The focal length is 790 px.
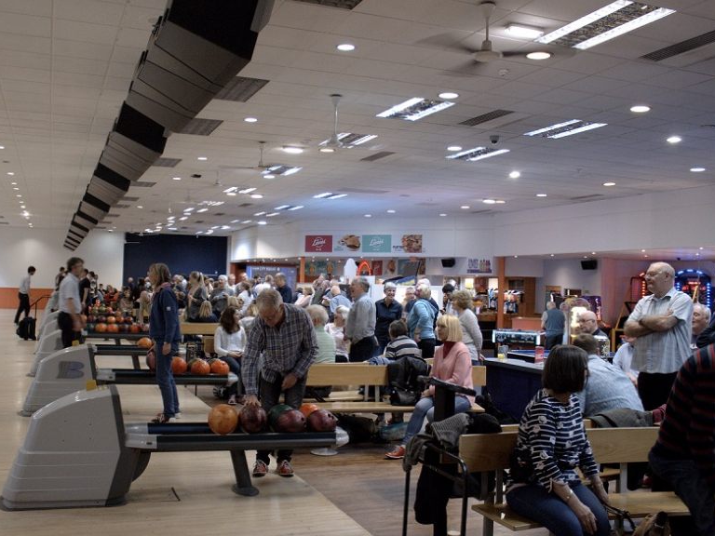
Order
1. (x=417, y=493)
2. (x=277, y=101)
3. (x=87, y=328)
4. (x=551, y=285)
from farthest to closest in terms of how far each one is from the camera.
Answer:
(x=551, y=285) → (x=87, y=328) → (x=277, y=101) → (x=417, y=493)

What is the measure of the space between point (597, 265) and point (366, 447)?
592 inches

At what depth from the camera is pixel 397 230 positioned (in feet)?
77.9

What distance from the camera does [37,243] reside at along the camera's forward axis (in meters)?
34.6

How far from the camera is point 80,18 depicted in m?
6.56

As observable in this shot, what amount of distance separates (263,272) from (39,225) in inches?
475

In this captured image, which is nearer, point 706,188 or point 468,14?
point 468,14

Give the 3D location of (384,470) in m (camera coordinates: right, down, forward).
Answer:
(0.22, 1.66, 6.43)

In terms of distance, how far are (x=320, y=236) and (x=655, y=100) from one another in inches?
668

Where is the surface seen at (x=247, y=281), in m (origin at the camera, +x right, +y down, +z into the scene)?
(-2.49, 0.30, 17.59)

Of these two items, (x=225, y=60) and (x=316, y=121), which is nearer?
(x=225, y=60)

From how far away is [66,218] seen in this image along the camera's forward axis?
28625 millimetres

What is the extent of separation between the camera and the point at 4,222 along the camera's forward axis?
3216 cm

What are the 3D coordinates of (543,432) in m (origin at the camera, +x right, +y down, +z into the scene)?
(0.86, 0.77, 3.70)

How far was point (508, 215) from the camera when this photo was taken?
70.0 feet

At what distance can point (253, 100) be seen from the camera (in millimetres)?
9514

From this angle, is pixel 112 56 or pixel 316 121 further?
pixel 316 121

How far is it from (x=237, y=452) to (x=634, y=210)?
44.8ft

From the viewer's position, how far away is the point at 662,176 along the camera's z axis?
1432 cm

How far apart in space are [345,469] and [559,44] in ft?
13.8

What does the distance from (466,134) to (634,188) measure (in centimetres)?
623

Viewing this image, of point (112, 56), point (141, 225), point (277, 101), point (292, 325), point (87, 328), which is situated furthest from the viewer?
point (141, 225)

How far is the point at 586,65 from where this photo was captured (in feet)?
25.2
